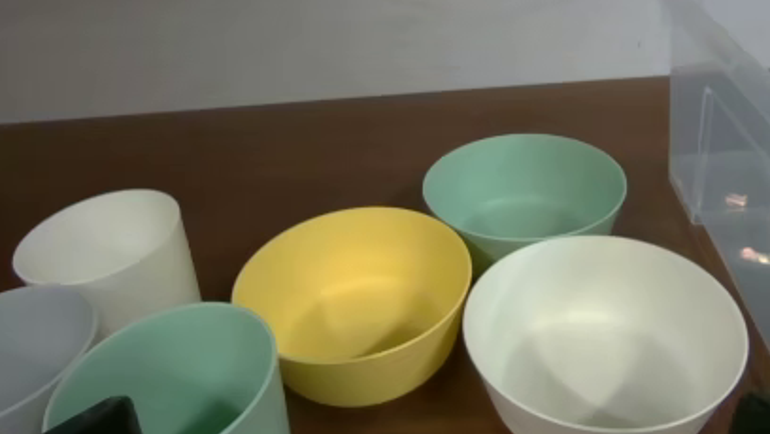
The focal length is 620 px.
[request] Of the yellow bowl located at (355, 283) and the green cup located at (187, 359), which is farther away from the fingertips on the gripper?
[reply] yellow bowl
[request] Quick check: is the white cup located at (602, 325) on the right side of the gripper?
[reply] yes
